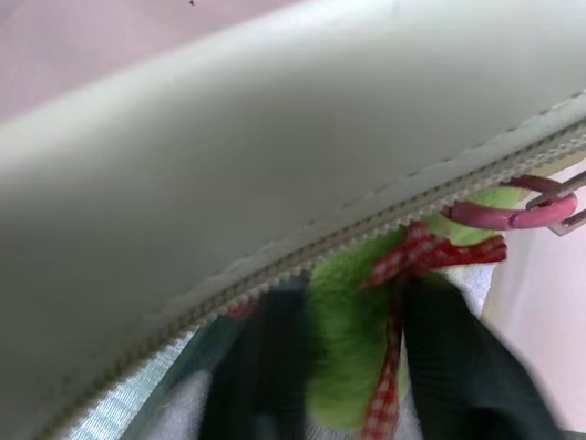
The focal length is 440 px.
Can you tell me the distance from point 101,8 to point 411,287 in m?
0.173

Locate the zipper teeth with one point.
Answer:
(291, 268)

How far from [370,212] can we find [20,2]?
17.7 cm

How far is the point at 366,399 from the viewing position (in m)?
0.084

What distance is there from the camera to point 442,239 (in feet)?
0.255

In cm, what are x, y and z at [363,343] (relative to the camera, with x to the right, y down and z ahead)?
(1.3, 2.3, 8.1)

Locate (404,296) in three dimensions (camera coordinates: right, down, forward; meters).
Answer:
(0.019, 0.013, 0.074)

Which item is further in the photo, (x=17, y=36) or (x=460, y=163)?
(x=17, y=36)

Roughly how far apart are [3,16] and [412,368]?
7.43 inches

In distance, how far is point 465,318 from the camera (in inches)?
2.66

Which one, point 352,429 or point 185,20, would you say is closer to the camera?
point 352,429

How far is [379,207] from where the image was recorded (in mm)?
63

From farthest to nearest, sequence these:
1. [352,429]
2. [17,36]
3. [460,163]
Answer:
[17,36], [352,429], [460,163]

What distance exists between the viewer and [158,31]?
183 mm

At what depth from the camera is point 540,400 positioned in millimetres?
62

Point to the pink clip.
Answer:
[511,215]

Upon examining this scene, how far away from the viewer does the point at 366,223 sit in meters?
0.063

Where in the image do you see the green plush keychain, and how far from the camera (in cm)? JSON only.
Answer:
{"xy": [348, 336], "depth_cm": 8.0}

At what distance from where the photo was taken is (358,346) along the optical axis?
0.081 meters
